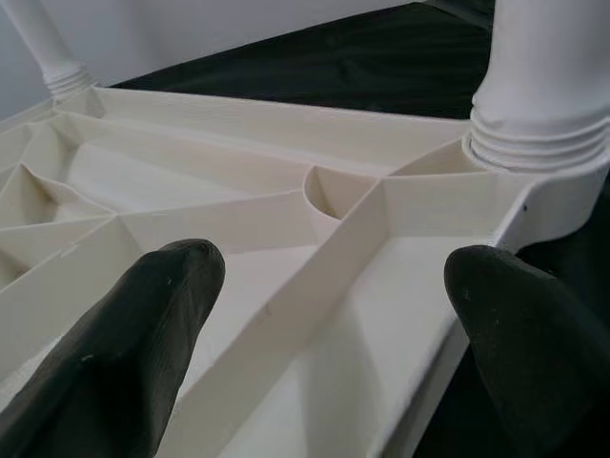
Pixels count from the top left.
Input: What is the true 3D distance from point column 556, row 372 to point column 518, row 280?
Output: 1.8 centimeters
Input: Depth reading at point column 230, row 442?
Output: 12.6 centimeters
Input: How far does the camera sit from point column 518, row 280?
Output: 7.6 centimeters
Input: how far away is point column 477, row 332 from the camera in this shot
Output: 8.7 centimeters
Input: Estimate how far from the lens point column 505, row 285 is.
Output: 7.7 centimeters
